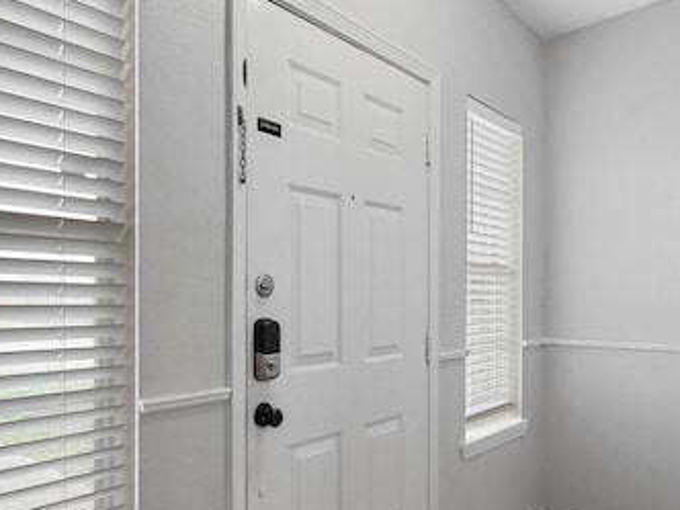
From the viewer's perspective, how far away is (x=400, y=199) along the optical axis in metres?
2.19

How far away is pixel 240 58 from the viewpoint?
5.11 feet

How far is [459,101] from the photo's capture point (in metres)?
2.61

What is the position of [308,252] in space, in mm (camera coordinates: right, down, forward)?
(-113, -1, 1778)

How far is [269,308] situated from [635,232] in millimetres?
2280

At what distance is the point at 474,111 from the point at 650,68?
3.47 feet

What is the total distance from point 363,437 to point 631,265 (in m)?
1.91

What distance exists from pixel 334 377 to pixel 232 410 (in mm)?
474

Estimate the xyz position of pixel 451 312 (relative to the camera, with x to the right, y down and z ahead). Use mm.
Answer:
(472, 261, 2465)

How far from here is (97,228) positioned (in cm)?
122

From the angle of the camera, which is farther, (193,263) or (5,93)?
(193,263)

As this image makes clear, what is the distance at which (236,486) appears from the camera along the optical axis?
145cm

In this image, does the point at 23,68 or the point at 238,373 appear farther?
the point at 238,373

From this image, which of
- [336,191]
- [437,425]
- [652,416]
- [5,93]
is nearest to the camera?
[5,93]

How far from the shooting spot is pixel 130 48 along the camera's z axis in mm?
1299

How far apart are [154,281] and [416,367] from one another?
4.15 feet

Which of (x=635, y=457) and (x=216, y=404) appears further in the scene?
(x=635, y=457)

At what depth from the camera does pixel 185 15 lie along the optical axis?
142cm

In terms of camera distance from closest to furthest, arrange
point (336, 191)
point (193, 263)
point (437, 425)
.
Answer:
point (193, 263), point (336, 191), point (437, 425)

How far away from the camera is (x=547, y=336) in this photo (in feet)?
10.8

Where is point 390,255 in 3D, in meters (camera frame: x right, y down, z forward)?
(0.18, 0.01, 2.12)

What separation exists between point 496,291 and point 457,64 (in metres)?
1.14

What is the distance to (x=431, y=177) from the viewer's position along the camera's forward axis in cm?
236
